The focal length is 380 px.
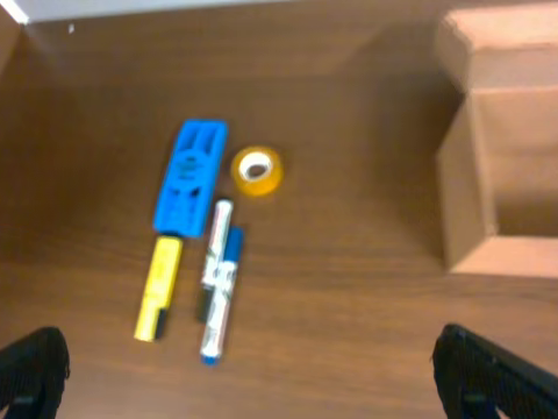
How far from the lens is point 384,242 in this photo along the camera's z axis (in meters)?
0.395

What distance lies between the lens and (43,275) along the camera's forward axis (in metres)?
0.433

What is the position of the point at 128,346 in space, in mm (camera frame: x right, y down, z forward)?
(-159, 144, 386)

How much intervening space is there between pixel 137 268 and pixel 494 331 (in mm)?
364

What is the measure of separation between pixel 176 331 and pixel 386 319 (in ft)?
0.692

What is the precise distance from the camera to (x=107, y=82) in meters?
0.550

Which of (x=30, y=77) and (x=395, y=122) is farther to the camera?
(x=30, y=77)

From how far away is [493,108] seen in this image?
354 millimetres

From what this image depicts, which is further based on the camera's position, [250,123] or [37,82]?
[37,82]

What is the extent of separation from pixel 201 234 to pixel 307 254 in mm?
120

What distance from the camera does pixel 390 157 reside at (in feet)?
1.422

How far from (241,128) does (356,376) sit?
0.310 meters

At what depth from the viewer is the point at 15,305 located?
0.422 metres

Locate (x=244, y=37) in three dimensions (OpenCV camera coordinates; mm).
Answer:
(-50, -249, 545)

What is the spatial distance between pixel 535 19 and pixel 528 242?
203mm

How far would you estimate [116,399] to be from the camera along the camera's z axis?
366 millimetres

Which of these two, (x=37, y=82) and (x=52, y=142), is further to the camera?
(x=37, y=82)

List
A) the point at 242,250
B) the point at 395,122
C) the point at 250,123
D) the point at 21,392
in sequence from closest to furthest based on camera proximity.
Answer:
the point at 21,392 → the point at 242,250 → the point at 395,122 → the point at 250,123

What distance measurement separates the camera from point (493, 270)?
0.361 metres

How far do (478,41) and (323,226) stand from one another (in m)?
0.227

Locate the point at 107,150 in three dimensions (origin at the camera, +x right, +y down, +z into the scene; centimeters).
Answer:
(-23.3, -8.0, 49.7)

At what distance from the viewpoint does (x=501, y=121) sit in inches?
14.60

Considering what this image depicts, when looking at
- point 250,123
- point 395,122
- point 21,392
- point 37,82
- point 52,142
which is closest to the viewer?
point 21,392
